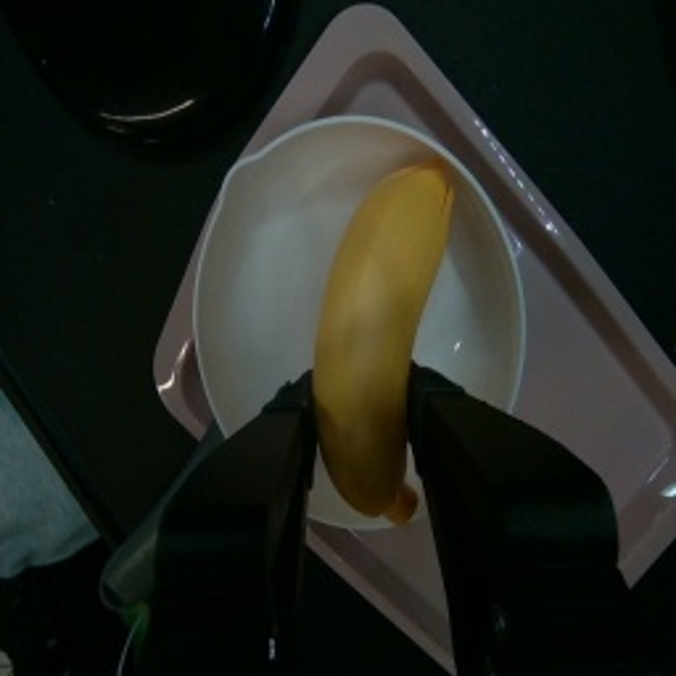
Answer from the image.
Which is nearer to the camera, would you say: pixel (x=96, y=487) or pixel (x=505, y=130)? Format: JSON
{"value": "pixel (x=505, y=130)"}

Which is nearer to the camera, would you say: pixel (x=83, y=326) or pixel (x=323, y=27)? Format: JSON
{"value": "pixel (x=323, y=27)"}

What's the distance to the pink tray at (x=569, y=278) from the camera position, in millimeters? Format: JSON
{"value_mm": 155}

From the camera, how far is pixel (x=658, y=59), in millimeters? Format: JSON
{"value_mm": 145}

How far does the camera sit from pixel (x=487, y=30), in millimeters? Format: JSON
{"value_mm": 145}

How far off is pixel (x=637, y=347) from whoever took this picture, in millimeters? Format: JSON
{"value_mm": 156}

